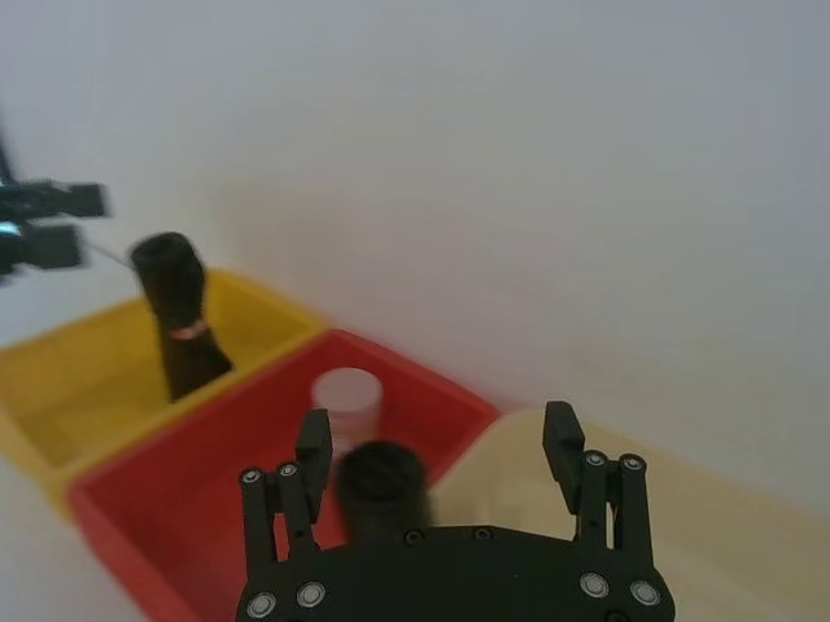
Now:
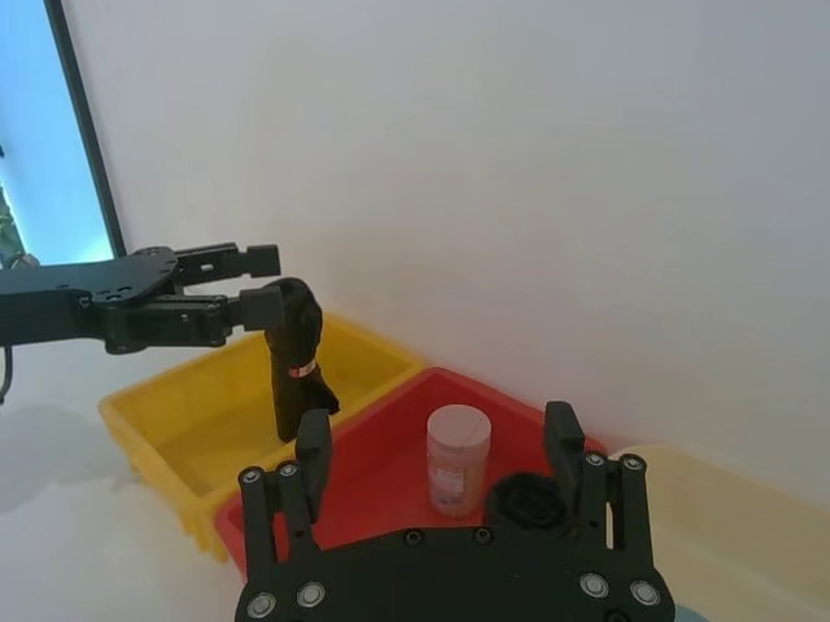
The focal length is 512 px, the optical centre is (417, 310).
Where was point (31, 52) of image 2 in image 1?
out of view
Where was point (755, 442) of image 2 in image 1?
[636, 403]
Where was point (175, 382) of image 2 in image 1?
[47, 345]
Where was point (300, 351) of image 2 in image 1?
[181, 312]
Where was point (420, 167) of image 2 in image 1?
[313, 115]
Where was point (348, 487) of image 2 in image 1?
[234, 454]
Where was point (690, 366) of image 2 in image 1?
[578, 328]
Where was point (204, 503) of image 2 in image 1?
[57, 474]
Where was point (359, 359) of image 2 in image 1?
[259, 320]
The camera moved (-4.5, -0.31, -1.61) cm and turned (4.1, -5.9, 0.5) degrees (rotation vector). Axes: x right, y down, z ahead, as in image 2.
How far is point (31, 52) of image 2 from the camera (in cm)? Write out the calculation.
Match in image 1: out of view, so can't triangulate
Estimated depth ≈ 84.6 cm
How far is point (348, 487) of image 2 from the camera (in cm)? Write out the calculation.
Match in image 1: (234, 454)
Lens distortion: small
Without the rotation = (234, 454) rotated by (-4.1, 5.9, -0.5) degrees = (290, 491)
Disparity in x = 290 - 348 = -58 px
Pixels from centre = 290 - 417 = -127 px
Depth = (focal length * move right - pixels from centre * move ahead) / disparity = (512 * (-4.5) - (-127) * (-1.61)) / (-58) = (-2304 - 204.47) / (-58) = -2508.47 / (-58) = 43.2 cm
